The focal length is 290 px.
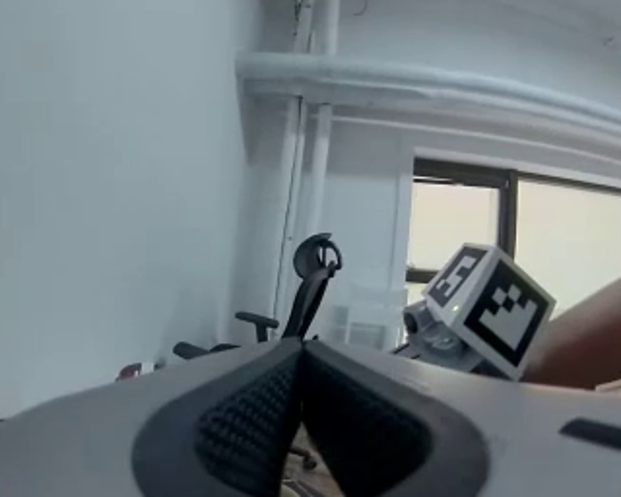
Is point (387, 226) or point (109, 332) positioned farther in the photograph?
point (387, 226)

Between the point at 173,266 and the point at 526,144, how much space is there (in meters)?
2.628

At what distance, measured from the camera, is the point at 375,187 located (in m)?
2.008

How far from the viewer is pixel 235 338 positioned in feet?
6.907

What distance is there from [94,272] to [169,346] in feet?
2.022

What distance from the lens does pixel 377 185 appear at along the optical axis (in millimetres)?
2006

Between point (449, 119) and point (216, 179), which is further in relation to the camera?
point (449, 119)

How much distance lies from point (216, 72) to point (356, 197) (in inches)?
48.09

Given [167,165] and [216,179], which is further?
[216,179]

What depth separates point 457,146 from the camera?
1.979 m

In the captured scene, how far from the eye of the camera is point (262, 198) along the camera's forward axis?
2000 millimetres

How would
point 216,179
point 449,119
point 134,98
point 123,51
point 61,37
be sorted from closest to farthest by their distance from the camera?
point 61,37 < point 123,51 < point 134,98 < point 216,179 < point 449,119

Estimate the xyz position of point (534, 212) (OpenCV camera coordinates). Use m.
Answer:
(1.929, -0.246, 2.169)

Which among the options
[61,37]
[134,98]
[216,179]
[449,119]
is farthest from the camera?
[449,119]

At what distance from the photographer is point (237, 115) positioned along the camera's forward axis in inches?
62.59

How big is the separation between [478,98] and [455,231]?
114.6cm

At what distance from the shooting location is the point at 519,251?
7.239 ft

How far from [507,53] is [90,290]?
2.847 metres

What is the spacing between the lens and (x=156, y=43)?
731 millimetres

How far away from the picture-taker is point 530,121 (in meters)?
1.562

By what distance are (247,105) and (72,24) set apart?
1376 millimetres

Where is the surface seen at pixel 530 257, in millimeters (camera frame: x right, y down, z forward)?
(1884, 132, 2209)

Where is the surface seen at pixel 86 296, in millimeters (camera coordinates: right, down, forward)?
(-601, 149, 681)
